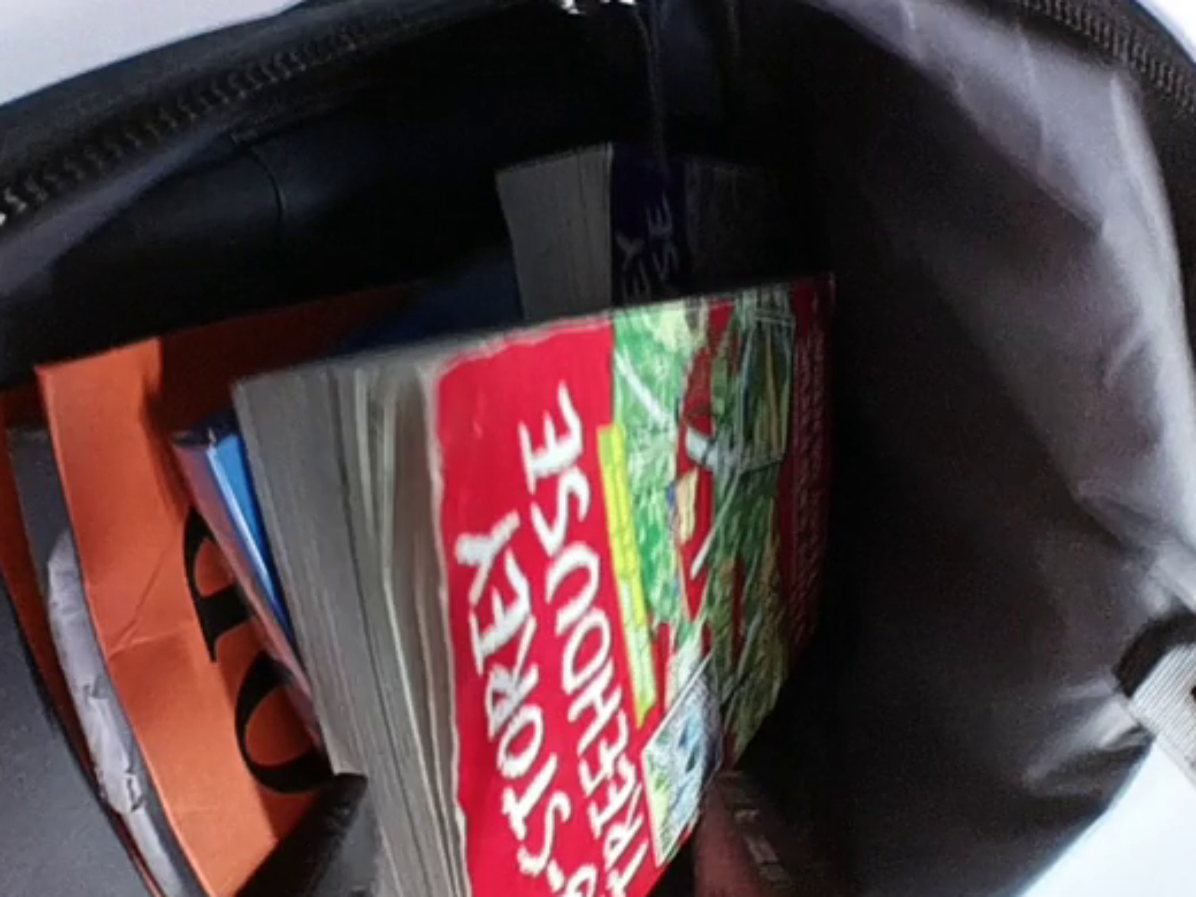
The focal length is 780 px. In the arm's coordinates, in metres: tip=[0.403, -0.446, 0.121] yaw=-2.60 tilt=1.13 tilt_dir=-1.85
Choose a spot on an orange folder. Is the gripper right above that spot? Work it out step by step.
Orange folder: at (132, 537)
Going straight down, the gripper lands at: (286, 741)
Gap right in the picture ≈ -0.032 m
Gap up in the picture ≈ 0.033 m
Picture right, in the arm's axes = (cos(yaw), sin(yaw)) = (cos(-2.60), sin(-2.60)) = (-0.857, -0.516)
Picture up, in the arm's axes = (-sin(yaw), cos(yaw)) = (0.516, -0.857)
Move = gap right × picture right + gap up × picture up = -0.032 × (-0.857, -0.516) + 0.033 × (0.516, -0.857) = (0.044, -0.012) m
New position = tip + move = (0.403, -0.446) + (0.044, -0.012) = (0.447, -0.458) m
Distance to move = √(0.044² + (-0.012)²) = 0.046 m
Lined up (within 0.02 m)? 0.046 ≥ 0.02, so no
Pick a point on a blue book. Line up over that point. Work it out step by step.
Blue book: at (228, 497)
Going straight down, the gripper lands at: (286, 741)
Gap right in the picture ≈ -0.027 m
Gap up in the picture ≈ 0.039 m
Picture right, in the arm's axes = (cos(yaw), sin(yaw)) = (cos(-2.60), sin(-2.60)) = (-0.857, -0.516)
Picture up, in the arm's axes = (-sin(yaw), cos(yaw)) = (0.516, -0.857)
Move = gap right × picture right + gap up × picture up = -0.027 × (-0.857, -0.516) + 0.039 × (0.516, -0.857) = (0.043, -0.019) m
New position = tip + move = (0.403, -0.446) + (0.043, -0.019) = (0.446, -0.465) m
Distance to move = √(0.043² + (-0.019)²) = 0.047 m
Lined up before the move (within 0.02 m)? 0.047 ≥ 0.02, so no
